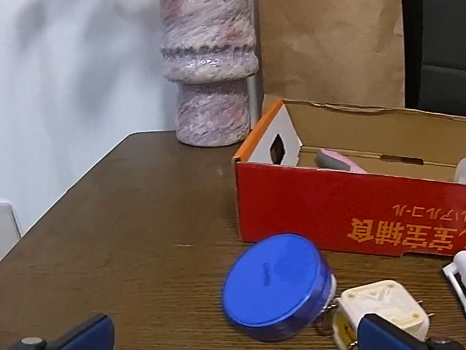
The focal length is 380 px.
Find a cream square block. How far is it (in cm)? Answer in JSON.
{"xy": [388, 298], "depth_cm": 19.4}
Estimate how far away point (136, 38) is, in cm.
54.7
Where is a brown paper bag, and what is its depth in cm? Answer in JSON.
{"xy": [334, 35], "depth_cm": 45.3}
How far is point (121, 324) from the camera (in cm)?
23.1
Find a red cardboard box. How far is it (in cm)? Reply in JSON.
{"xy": [417, 220], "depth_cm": 25.4}
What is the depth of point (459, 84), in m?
0.415
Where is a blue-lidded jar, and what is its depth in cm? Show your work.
Location: (274, 286)
Endpoints: (239, 326), (317, 248)
Span in the image = √((317 − 239)² + (326 − 248)²) = 110 px
Actual span ≈ 6.1 cm
Depth = focal length × actual span ÷ span in the image = 380 × 6.1 ÷ 110 = 21.1 cm
